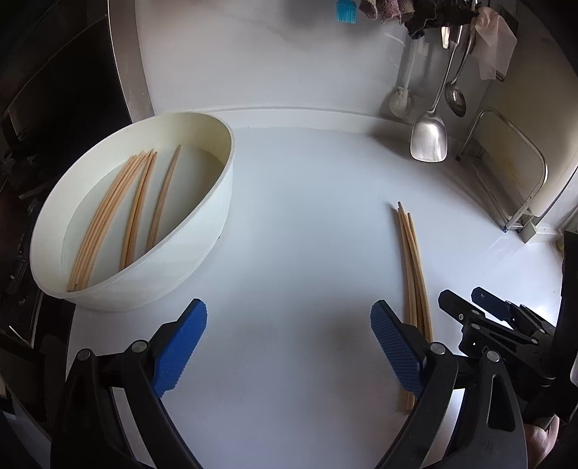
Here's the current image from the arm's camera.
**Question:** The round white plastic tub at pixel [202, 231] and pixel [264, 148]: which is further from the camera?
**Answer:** Pixel [264, 148] lies farther out.

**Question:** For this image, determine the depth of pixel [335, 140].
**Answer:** Around 0.359 m.

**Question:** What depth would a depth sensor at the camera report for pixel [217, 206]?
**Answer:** It's roughly 0.175 m from the lens.

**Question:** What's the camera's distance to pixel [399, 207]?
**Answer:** Depth: 0.264 m.

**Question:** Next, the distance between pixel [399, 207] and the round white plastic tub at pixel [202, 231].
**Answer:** Roughly 0.237 m in a straight line.

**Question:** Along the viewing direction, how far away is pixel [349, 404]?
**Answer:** Somewhere near 0.143 m.

